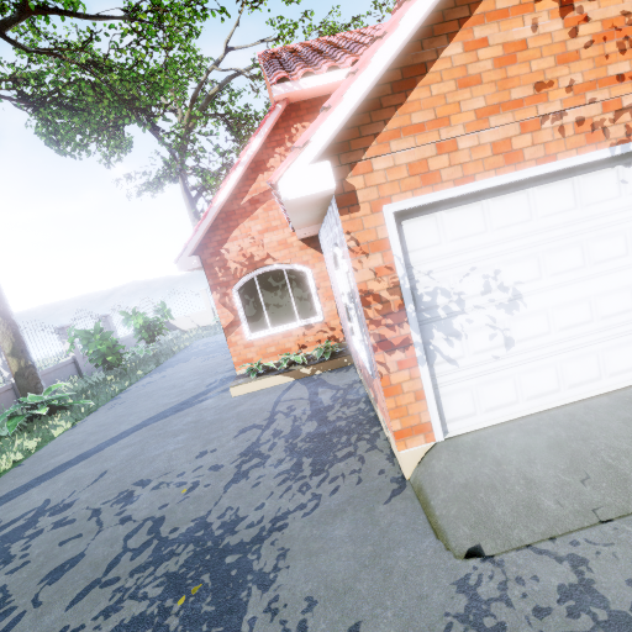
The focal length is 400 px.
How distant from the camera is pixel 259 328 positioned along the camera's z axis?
397 inches

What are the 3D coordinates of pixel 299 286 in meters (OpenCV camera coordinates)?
(-0.39, -0.72, 9.97)

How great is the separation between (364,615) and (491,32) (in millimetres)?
5083

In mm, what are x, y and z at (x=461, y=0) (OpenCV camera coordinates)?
(1345, -2901, 3613)

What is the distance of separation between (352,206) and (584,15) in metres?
2.85

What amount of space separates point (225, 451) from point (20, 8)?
1010 cm

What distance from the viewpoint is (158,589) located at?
3742 millimetres

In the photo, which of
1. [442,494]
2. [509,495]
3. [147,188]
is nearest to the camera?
[509,495]

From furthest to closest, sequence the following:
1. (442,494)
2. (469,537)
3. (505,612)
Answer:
(442,494), (469,537), (505,612)

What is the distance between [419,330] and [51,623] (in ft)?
14.4

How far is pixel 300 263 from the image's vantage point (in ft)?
32.3

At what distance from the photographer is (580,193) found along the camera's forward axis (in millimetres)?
3970

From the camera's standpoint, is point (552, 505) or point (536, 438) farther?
point (536, 438)

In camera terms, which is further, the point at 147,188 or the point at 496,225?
the point at 147,188

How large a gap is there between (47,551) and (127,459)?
226 centimetres

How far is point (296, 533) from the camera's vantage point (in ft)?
12.9

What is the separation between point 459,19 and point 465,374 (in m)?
3.46

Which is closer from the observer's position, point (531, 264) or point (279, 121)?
point (531, 264)

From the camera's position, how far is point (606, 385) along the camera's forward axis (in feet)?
14.0

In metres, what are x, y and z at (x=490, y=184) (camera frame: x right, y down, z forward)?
(1.73, -1.29, 3.81)

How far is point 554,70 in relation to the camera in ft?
12.2

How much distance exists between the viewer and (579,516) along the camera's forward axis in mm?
3038

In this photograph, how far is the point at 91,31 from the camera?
973cm
